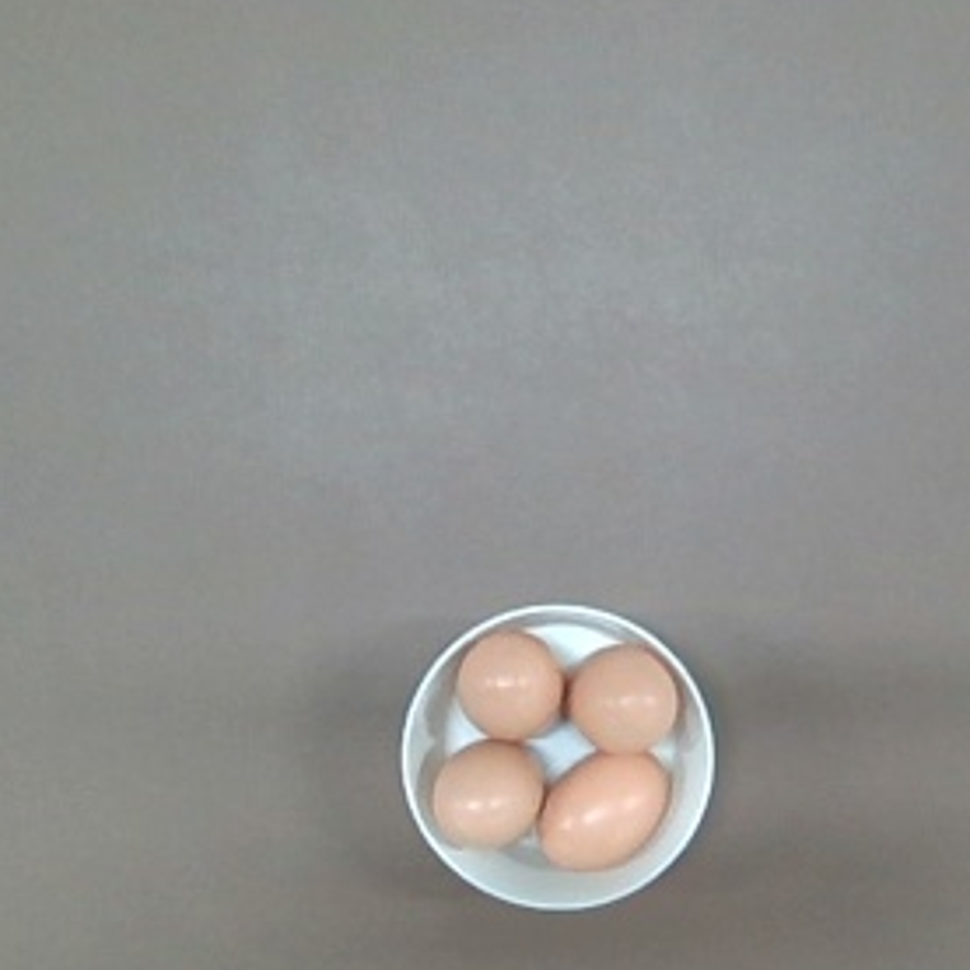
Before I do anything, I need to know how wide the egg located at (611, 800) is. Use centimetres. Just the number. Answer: 4.6
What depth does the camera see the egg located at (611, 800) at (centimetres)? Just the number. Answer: 51.4
